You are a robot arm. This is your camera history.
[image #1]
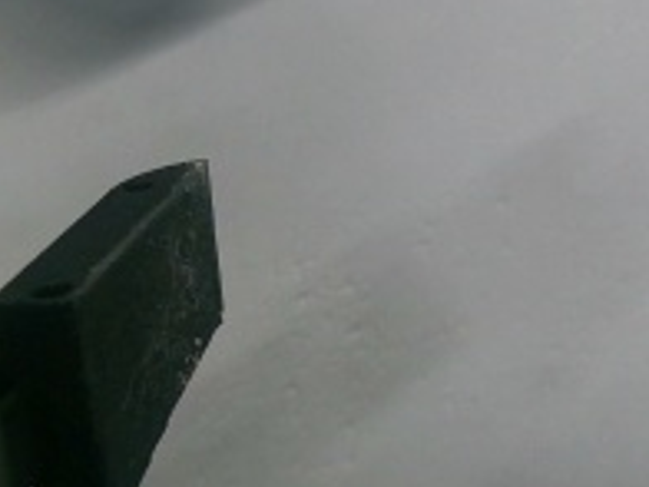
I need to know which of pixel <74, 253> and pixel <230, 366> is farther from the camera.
pixel <230, 366>
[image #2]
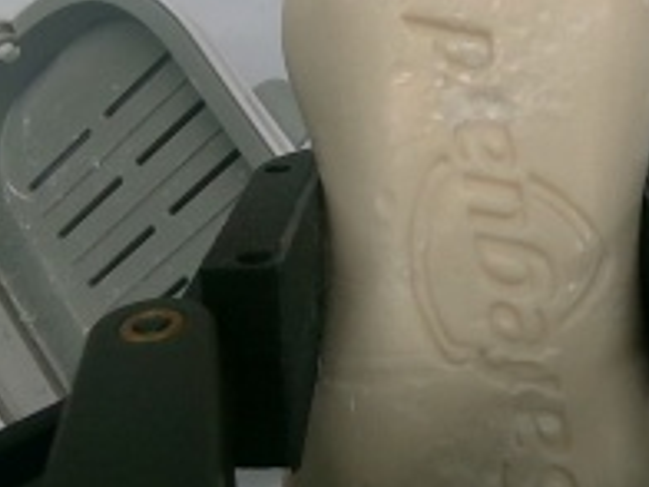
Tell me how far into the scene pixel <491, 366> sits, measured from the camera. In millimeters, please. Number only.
78
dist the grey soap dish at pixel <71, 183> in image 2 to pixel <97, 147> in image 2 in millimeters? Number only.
13
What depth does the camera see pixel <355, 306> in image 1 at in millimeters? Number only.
143
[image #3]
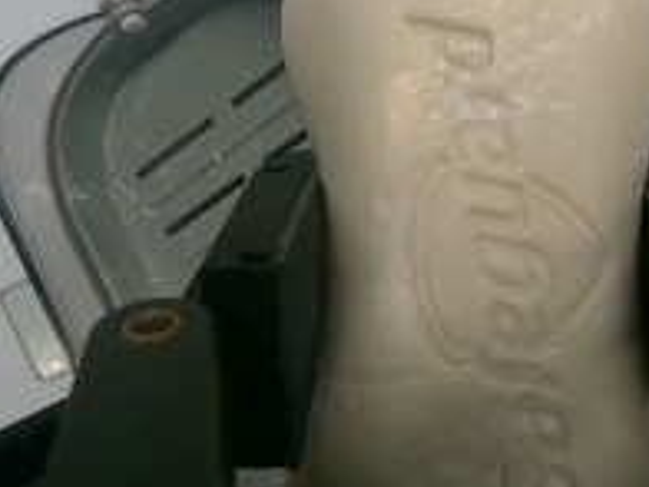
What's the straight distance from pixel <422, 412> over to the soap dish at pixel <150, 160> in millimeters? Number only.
119
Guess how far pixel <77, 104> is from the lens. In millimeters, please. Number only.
175
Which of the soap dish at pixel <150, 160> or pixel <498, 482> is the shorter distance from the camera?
pixel <498, 482>
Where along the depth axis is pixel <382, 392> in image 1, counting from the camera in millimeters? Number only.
137
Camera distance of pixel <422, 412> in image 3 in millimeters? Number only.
79
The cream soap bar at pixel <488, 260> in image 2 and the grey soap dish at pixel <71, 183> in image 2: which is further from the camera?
grey soap dish
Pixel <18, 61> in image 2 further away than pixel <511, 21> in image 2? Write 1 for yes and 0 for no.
1
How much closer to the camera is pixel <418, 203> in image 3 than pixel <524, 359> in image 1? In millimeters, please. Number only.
59
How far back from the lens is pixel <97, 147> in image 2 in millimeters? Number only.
198
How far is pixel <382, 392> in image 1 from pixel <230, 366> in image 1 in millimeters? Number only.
29
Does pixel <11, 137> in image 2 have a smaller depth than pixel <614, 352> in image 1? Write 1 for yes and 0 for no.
0
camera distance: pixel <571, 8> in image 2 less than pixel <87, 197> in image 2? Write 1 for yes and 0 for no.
1
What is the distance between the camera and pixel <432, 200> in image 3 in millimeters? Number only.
79
